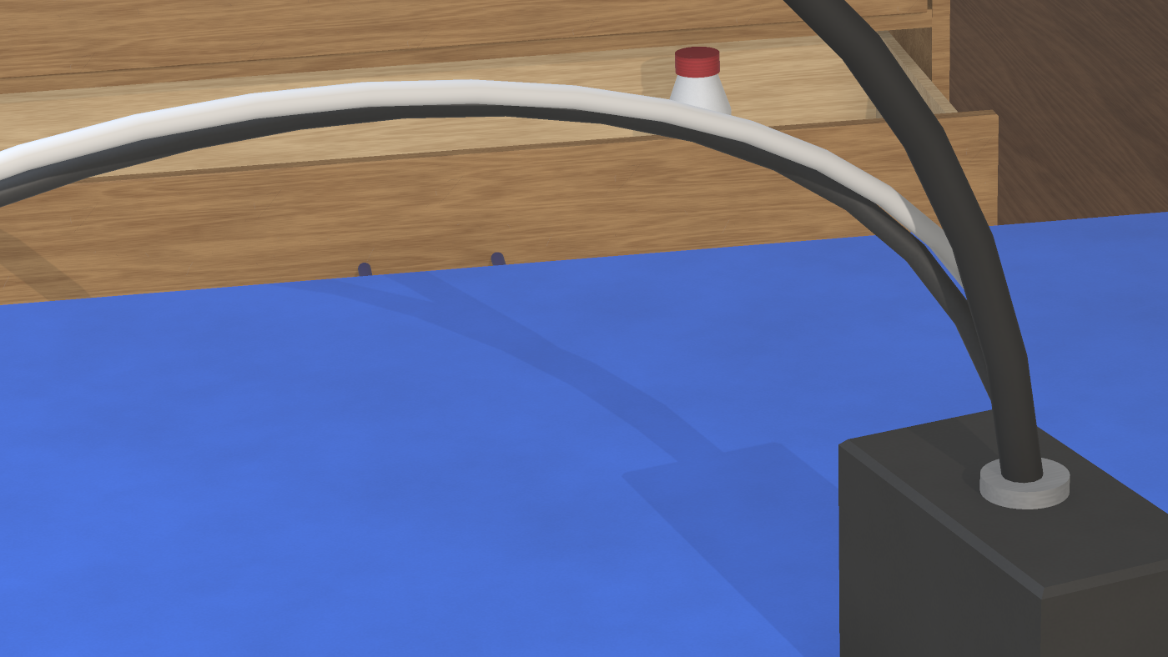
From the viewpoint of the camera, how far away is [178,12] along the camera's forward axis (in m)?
1.964

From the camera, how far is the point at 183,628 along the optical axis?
940mm

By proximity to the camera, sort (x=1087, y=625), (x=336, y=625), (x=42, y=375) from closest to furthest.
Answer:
(x=1087, y=625) → (x=336, y=625) → (x=42, y=375)

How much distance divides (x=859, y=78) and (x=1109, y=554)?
13.9 centimetres

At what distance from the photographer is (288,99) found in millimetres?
679

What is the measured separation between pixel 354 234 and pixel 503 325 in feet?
2.220

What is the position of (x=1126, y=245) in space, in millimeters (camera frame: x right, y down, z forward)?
(219, -34, 1232)

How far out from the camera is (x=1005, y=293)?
78.9 centimetres

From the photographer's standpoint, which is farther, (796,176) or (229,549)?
(229,549)

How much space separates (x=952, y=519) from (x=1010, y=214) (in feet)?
9.012

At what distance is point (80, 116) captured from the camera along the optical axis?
6.868 ft

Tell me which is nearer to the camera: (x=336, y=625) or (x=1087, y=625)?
(x=1087, y=625)

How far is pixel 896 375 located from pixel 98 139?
50.9cm

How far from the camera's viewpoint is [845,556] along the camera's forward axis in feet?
2.841

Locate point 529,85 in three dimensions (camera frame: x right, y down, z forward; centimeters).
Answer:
(-1.3, -5.7, 71.7)

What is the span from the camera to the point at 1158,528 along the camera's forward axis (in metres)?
0.794

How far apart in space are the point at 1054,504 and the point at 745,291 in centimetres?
39.9

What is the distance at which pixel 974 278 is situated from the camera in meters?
0.785

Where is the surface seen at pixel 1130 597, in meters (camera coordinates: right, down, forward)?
(0.139, 0.068, 0.773)

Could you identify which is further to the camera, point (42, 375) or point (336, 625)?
point (42, 375)

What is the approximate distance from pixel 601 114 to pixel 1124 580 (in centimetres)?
17.7

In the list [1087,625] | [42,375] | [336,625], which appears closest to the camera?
[1087,625]

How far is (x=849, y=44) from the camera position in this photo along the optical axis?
749mm
